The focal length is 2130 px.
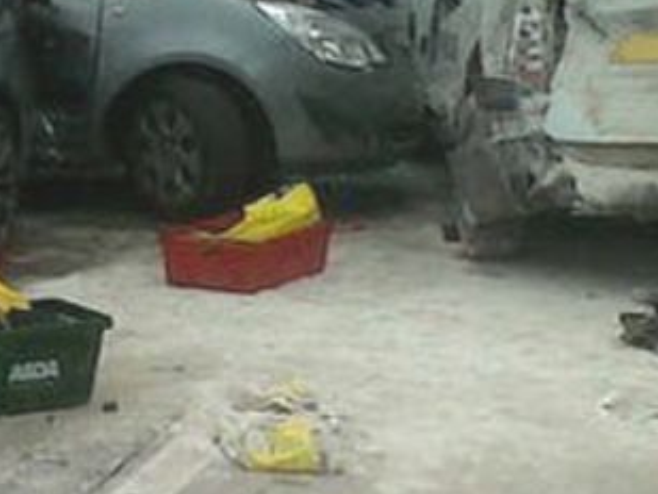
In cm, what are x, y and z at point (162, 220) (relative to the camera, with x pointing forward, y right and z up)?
(931, -72, 11)

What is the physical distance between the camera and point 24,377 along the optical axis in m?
6.19

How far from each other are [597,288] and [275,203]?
1.26 metres

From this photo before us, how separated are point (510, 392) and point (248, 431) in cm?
109

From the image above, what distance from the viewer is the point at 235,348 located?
7.12 m

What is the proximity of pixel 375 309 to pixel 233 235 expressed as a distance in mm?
630

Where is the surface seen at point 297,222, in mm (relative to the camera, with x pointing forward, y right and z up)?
(8168, -123, 93)

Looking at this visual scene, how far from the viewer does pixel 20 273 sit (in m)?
8.35

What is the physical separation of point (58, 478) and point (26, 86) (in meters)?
3.54

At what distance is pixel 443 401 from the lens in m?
6.56

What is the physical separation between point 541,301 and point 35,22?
2690 mm

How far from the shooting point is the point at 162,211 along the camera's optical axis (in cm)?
929

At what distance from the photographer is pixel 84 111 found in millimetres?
9288

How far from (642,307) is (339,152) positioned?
170cm

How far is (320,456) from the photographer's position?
5838mm

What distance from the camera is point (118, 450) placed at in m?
5.91

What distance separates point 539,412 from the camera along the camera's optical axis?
256 inches

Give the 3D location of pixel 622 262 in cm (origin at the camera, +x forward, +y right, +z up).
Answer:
(879, 117, -6)
